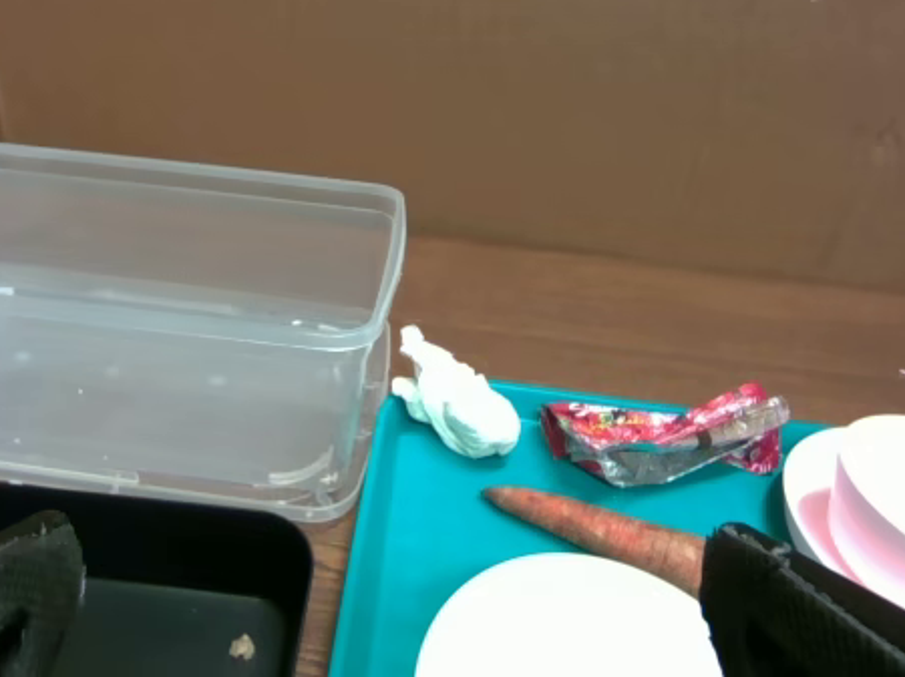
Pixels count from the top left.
[INFO] the pale plate at [568, 615] offset from fingertips: 2.5 inches right, 4.9 inches down and 3.6 inches forward
[INFO] the black tray at [198, 567] side relative to gripper (left/right): Left
[INFO] the teal tray at [429, 537] side relative to gripper (left/right): Right
[INFO] the teal tray at [429, 537] offset from the jaw tips along pointing direction: 6.2 inches
[INFO] tool tip to the black tray at [198, 567] along axis: 4.8 inches
